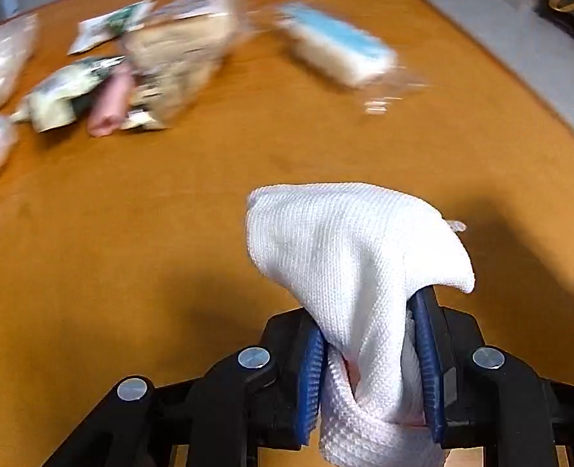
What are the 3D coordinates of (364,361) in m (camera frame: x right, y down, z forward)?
(0.017, 0.030, 0.089)

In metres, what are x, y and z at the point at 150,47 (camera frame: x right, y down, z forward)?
(-0.116, -0.143, 0.284)

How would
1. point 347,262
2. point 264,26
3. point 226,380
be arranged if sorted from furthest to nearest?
point 264,26
point 347,262
point 226,380

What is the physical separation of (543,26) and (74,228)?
6.290ft

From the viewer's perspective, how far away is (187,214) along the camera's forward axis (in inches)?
9.72

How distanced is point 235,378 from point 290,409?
12 mm

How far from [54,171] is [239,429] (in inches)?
10.81

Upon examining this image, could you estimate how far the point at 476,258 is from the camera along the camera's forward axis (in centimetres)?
23.0

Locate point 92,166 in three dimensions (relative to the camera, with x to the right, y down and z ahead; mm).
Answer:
(-145, -44, 267)

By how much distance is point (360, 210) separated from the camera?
11.1 cm

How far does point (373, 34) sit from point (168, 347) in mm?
348

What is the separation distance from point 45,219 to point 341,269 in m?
0.231

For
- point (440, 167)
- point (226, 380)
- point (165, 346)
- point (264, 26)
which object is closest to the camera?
point (226, 380)

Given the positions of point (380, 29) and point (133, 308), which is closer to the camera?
point (133, 308)

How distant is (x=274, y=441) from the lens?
69mm

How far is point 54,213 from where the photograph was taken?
245 millimetres

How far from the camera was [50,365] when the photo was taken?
0.191 m

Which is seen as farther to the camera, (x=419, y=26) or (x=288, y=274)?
(x=419, y=26)

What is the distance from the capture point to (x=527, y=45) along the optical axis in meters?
1.227

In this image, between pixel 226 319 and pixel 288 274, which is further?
pixel 226 319

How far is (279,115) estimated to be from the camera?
11.69 inches

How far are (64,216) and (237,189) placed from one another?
12.4cm

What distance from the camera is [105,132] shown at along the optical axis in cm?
28.3
